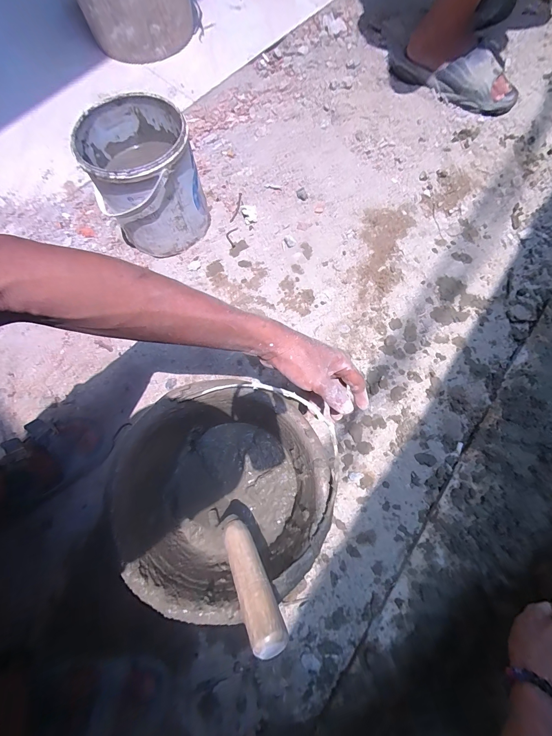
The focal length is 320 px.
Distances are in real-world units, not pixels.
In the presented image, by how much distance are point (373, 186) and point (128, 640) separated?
900mm

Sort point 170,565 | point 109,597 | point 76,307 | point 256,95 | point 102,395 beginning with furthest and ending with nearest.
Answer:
point 256,95 → point 102,395 → point 109,597 → point 170,565 → point 76,307

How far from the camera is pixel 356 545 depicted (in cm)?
47.6

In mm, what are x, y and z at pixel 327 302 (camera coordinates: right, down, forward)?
(97, -125, 605)

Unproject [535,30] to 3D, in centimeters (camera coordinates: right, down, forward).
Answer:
(65.3, -85.0, 80.3)

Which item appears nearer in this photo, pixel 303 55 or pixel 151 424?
pixel 151 424

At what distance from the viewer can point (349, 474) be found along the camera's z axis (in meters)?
0.516

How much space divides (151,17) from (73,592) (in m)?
1.151

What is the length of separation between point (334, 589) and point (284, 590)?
0.188 meters

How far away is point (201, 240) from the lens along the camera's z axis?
65.6 centimetres

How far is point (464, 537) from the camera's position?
0.468 m

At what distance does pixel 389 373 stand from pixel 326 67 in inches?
31.98

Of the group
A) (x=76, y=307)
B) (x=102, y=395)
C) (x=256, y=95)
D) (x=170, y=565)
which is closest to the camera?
(x=76, y=307)

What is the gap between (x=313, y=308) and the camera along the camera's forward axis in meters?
0.604

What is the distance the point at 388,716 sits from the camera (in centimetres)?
40.8

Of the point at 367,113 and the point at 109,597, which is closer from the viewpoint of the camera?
the point at 109,597

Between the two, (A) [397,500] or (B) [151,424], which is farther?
(A) [397,500]

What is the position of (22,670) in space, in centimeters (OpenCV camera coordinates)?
(-32.2, 38.4, 40.4)

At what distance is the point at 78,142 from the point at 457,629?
89.5 centimetres

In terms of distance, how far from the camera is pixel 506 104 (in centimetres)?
72.5

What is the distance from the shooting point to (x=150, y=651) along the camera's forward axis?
1.430 ft

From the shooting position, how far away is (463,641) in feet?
1.377

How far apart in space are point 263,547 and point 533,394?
0.497m
